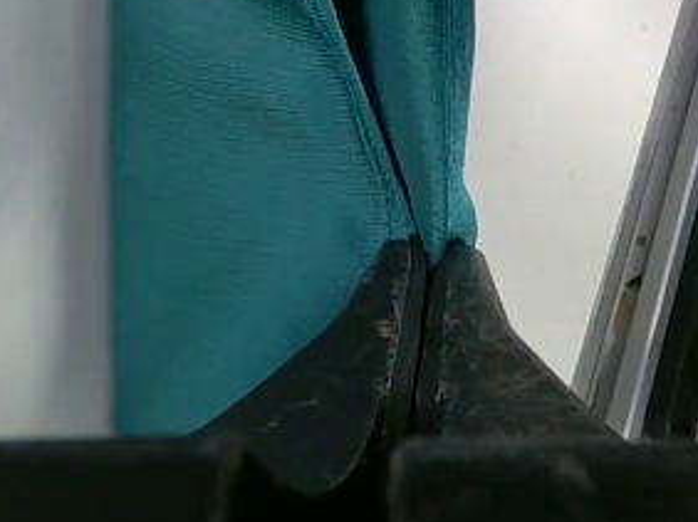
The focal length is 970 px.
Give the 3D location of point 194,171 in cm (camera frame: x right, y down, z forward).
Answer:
(-2.7, -1.6, 17.2)

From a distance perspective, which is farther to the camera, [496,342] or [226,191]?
[226,191]

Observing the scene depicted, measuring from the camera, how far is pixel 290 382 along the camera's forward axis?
9.3 centimetres

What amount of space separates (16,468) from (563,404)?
5.7 centimetres

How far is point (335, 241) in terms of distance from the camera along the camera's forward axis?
6.29 inches

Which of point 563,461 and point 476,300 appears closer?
point 563,461

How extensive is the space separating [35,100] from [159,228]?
0.04 m

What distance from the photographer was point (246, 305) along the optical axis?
0.17 meters

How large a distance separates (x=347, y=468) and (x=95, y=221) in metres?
0.16

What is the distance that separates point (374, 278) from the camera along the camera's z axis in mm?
124

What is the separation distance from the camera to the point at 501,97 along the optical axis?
0.976 ft

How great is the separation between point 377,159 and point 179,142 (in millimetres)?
41

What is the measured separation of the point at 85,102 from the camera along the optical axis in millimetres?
208

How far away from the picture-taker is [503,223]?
0.30 m

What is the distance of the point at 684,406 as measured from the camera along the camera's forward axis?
0.36 metres

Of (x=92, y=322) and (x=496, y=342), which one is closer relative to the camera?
(x=496, y=342)

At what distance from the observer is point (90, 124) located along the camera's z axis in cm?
20.9

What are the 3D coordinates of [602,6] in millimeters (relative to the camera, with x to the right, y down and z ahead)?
(91, -92, 335)

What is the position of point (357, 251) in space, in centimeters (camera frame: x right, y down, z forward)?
(0.2, -0.2, 15.7)

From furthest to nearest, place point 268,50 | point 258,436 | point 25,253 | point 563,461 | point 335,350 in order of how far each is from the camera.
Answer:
point 25,253 > point 268,50 > point 335,350 > point 258,436 > point 563,461

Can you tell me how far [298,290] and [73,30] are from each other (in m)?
0.08

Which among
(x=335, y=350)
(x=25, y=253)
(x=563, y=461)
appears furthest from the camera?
(x=25, y=253)

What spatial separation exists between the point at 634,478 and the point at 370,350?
6.7cm
